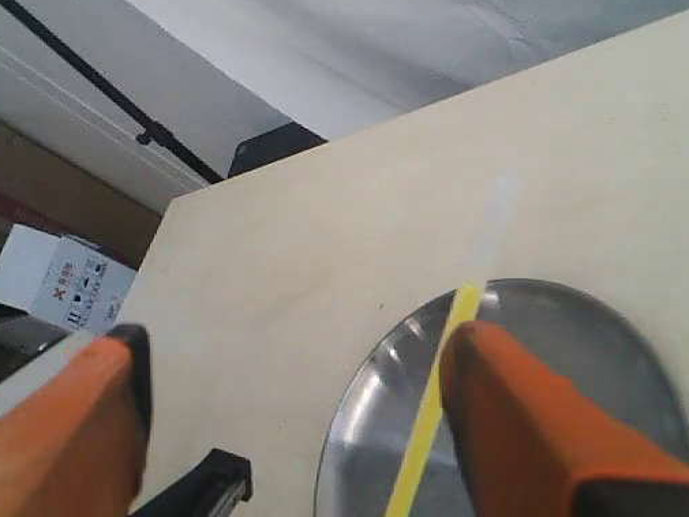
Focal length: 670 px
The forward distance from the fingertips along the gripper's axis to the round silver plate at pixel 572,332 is 26.6 centimeters.
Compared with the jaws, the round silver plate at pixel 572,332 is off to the right.
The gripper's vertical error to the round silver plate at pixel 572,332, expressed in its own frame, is 15.9 centimeters down.
